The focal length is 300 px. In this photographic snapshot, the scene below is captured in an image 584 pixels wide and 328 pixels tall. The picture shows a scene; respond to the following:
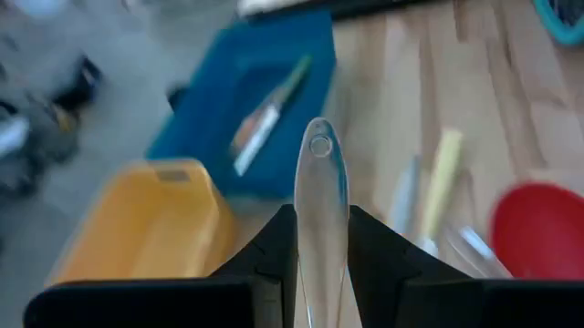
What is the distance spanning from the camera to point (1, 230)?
2.107 m

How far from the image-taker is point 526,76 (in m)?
0.304

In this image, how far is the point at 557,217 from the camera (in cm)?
19.6

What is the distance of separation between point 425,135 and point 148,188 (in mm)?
315

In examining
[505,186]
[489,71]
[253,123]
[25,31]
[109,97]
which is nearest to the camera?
[505,186]

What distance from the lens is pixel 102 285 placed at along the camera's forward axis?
0.035m

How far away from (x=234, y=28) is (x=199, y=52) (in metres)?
2.216

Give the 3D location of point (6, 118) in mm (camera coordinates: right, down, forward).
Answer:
(-2814, -469, 2864)

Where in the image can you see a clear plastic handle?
[320, 214]

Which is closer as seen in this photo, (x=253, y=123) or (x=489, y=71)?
(x=489, y=71)

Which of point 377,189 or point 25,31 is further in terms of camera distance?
point 25,31

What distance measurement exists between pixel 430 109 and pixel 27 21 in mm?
6718

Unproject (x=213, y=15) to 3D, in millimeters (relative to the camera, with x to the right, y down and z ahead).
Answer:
(-742, -1391, 2704)

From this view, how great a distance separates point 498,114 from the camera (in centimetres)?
29.3

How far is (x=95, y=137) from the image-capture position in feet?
7.635

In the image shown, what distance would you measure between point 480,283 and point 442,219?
247 mm

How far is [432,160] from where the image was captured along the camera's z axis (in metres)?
0.293

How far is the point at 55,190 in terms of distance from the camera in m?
2.138
